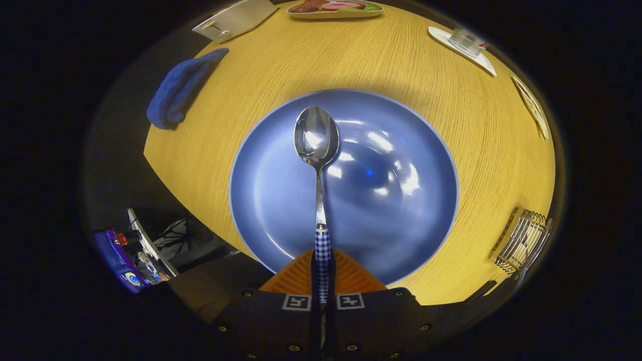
Input: How far does the spoon at pixel (316,150) lie from the point of view of this shot?
Output: ~13.5 centimeters.
Input: Which is further off, the blue plate at pixel (281,211) or pixel (320,132)?
Output: The blue plate at pixel (281,211).
Input: Quick one: depth of pixel (389,189)?
Output: ~13.7 centimeters.
Input: Estimate, in the real 3D scene, the distance from the spoon at pixel (316,150) to the blue plate at pixel (281,211).
Output: ~7.5 centimeters.
Input: Out of pixel (443,169) and pixel (252,188), which one is the farther away?
Output: Pixel (252,188).
Input: how far away is pixel (464,154) from pixel (297,124)
Output: ~17.1 centimeters.
Input: What is the distance between pixel (252,188) and pixel (389,189), measured point to point?
Output: ~12.9 centimeters.
Input: Please report the distance between the lens and pixel (432,222).
Output: ~12.3 centimeters.
